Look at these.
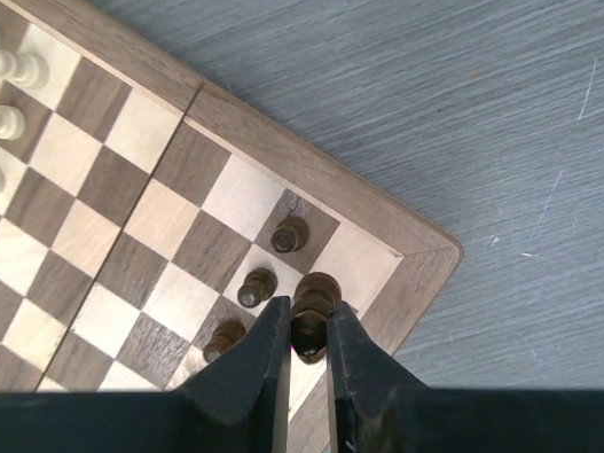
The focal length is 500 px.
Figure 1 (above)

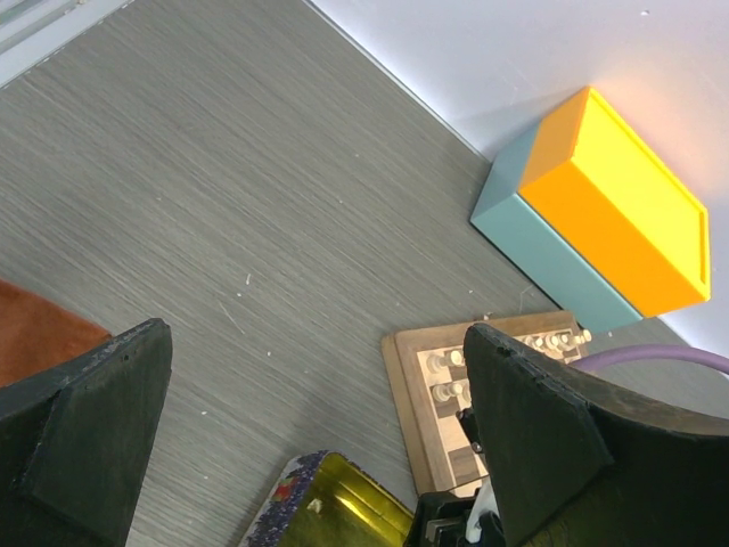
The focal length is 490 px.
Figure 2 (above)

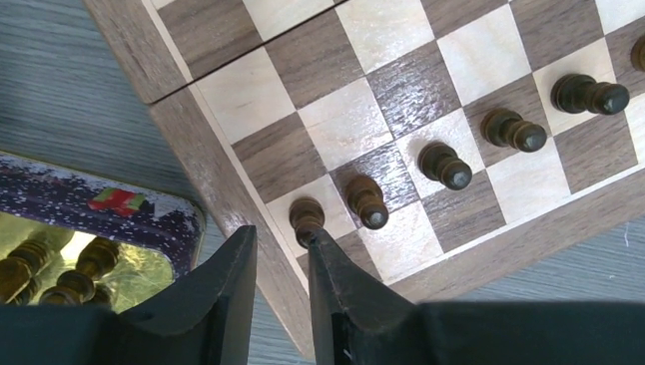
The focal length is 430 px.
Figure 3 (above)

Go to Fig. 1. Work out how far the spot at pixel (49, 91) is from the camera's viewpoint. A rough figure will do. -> ~245 millimetres
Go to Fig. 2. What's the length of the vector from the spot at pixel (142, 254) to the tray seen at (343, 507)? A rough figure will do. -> ~244 millimetres
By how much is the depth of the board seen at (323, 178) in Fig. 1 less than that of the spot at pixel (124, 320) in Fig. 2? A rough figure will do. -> 120 millimetres
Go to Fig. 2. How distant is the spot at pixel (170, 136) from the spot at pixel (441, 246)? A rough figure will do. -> ~313 millimetres
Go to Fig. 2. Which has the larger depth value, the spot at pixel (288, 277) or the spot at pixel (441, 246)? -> The spot at pixel (441, 246)
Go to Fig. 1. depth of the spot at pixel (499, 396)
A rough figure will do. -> ~32 millimetres
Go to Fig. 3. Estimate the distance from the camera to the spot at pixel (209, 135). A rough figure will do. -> ~174 millimetres
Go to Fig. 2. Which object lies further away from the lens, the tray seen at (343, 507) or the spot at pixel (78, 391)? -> The tray seen at (343, 507)
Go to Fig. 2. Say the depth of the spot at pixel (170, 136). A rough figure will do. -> ~425 millimetres
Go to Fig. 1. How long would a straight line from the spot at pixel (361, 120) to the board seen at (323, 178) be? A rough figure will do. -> ~41 millimetres
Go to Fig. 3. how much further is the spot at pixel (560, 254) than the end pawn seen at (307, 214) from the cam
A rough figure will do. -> ~58 millimetres
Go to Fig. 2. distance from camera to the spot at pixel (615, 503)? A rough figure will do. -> ~73 millimetres
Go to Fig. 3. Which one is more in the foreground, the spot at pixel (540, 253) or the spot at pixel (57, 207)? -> The spot at pixel (57, 207)
